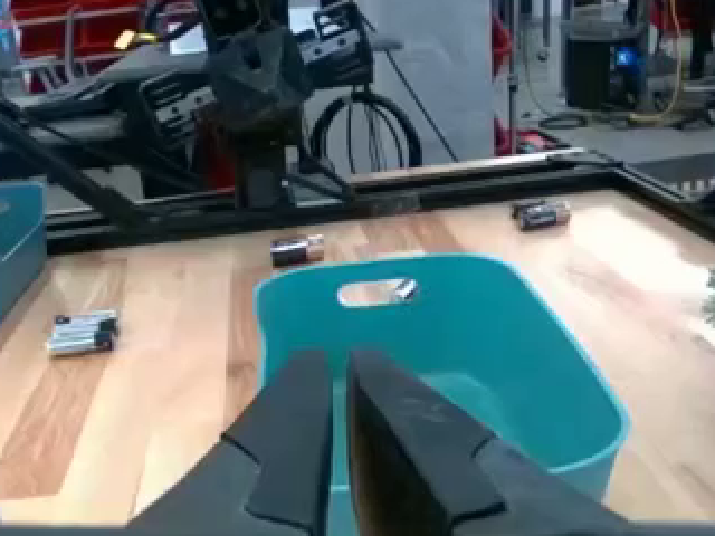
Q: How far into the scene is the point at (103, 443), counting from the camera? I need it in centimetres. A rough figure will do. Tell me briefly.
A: Looks like 41 cm.
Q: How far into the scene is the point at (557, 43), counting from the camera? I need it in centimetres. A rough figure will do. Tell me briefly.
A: Looks like 473 cm.
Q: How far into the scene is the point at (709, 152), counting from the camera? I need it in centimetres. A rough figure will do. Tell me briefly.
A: Looks like 377 cm.
